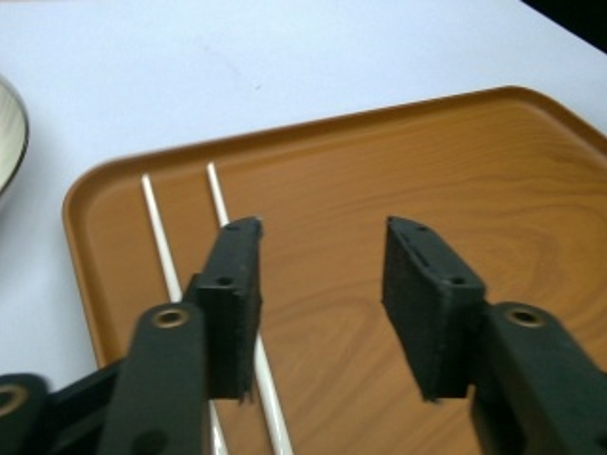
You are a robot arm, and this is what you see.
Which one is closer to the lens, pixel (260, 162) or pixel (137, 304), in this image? Pixel (137, 304).
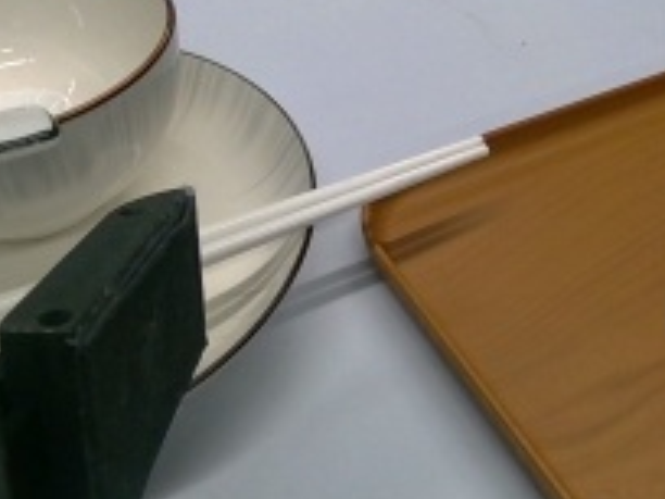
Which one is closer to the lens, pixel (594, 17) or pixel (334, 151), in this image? Pixel (334, 151).
